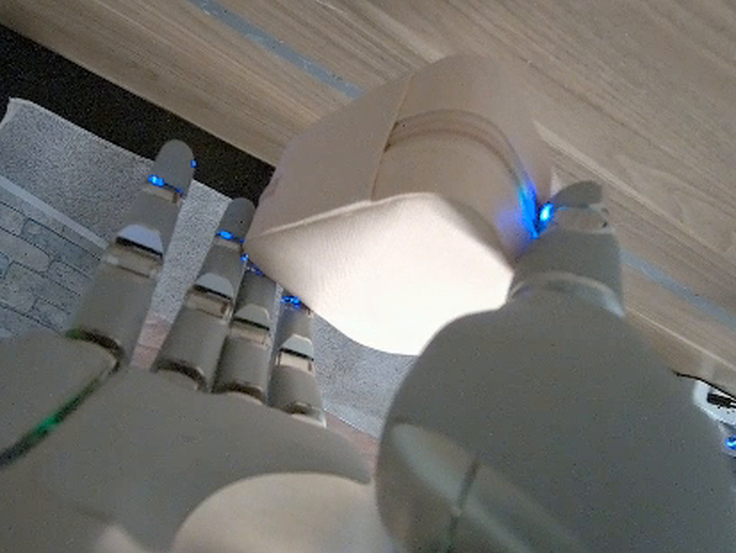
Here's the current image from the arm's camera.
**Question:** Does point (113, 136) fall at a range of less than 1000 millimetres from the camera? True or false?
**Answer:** True.

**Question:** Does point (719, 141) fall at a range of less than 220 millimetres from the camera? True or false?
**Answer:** False.

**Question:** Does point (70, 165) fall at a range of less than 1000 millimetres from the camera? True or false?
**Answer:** True.

